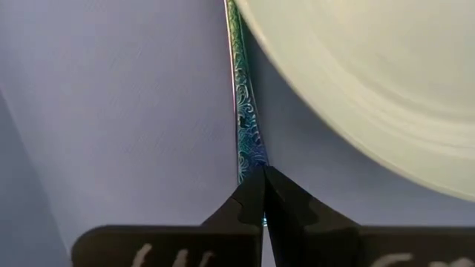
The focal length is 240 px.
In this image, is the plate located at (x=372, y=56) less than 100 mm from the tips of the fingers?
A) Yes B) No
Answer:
A
